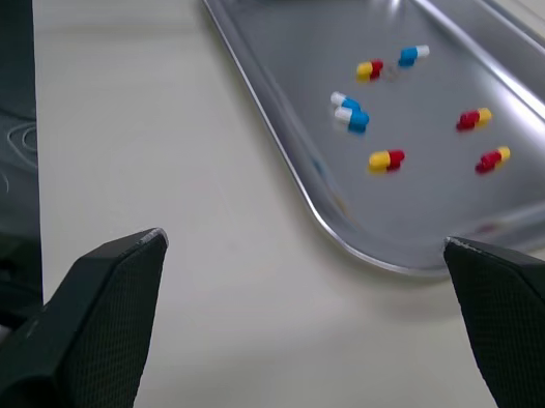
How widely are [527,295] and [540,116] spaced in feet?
0.839

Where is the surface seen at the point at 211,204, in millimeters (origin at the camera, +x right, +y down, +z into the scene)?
(-31, 0, 205)

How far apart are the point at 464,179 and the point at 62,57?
269 millimetres

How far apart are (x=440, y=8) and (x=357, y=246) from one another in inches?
10.66

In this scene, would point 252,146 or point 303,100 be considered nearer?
point 252,146

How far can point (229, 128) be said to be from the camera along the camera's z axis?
0.787ft

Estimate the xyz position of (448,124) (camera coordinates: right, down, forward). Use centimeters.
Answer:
(11.5, -5.2, 26.3)

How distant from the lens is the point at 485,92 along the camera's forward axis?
11.39 inches

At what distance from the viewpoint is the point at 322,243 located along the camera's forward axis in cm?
19.4

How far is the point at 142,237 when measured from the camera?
91 millimetres

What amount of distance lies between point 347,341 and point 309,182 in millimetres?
73

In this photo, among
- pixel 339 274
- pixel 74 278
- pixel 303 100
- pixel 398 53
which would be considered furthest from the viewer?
pixel 398 53

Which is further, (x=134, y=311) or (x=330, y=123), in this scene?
(x=330, y=123)

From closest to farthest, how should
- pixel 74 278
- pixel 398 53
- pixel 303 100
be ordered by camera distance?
pixel 74 278 → pixel 303 100 → pixel 398 53

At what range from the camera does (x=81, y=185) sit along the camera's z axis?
0.679ft

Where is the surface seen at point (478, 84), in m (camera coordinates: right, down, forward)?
(0.151, -0.088, 0.295)

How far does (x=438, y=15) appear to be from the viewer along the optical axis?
34.0 centimetres

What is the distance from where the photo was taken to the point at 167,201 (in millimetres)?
204

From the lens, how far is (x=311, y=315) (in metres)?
0.170

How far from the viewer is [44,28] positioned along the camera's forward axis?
0.959ft

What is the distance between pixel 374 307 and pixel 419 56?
0.715 feet

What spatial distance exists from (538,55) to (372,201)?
6.96 inches

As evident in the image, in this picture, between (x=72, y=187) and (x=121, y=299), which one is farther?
(x=72, y=187)
